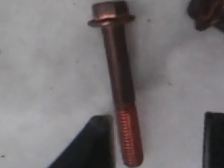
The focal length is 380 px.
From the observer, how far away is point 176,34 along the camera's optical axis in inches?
6.36

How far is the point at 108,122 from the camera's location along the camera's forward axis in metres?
0.11

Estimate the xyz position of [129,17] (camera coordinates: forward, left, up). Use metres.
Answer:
(0.152, -0.007, 0.027)

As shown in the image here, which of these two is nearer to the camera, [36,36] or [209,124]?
[209,124]

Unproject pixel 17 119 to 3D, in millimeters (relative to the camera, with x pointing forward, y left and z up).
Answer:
(162, 37, -14)

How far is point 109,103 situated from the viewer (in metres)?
0.16

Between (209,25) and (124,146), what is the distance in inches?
2.41

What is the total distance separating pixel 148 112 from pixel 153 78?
0.60 inches

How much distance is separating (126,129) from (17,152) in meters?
0.04

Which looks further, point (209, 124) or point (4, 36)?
point (4, 36)

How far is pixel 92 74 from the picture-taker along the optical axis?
0.16m

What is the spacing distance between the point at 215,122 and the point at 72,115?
0.07 meters

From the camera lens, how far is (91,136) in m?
0.10

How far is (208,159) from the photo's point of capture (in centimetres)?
10.9

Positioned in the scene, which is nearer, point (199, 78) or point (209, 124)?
point (209, 124)

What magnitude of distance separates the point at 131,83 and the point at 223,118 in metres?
0.06

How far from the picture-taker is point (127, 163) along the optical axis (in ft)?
0.54

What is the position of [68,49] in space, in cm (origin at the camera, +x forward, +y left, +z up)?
(15.9, 1.8, 1.4)

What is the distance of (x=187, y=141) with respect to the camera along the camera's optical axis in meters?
0.17

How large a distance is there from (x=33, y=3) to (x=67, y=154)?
8.0 cm

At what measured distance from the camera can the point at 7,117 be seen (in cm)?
16.1
